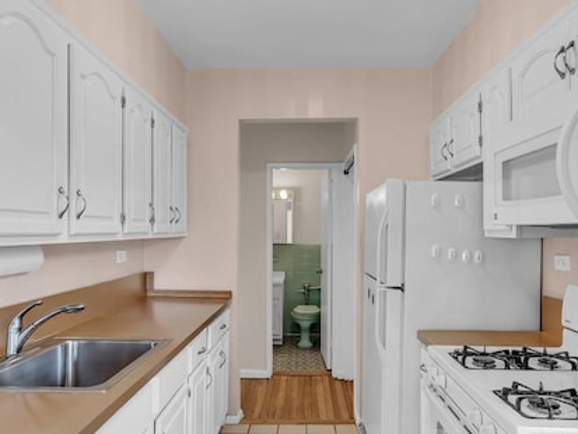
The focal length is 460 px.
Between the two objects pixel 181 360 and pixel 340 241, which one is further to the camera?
pixel 340 241

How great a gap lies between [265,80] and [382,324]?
1.90 meters

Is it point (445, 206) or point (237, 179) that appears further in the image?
point (237, 179)

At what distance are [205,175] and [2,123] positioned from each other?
2.09 metres

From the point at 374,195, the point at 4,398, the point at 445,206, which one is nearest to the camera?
the point at 4,398

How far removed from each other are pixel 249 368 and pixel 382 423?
2.13 m

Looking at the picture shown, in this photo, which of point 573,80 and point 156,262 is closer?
point 573,80

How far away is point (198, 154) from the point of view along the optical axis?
10.9ft

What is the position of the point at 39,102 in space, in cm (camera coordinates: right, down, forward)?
(-74, -34, 141)

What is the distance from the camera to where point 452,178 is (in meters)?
2.97

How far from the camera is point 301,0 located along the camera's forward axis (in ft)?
7.95

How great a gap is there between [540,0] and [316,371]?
11.5 feet

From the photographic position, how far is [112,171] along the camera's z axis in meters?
1.95

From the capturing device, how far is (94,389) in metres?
1.30

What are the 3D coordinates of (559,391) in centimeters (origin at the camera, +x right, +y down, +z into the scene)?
(79, 51, 131)

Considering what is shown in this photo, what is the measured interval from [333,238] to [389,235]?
2.00 m

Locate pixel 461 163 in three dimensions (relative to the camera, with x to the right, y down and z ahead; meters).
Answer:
(0.93, -0.29, 2.47)

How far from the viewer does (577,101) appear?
1206 millimetres

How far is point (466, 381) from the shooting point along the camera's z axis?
144cm

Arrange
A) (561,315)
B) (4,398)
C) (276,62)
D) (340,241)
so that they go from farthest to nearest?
(340,241), (276,62), (561,315), (4,398)

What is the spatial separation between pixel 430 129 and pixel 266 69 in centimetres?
122

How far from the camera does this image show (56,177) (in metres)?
1.50

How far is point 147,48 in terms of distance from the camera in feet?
8.70
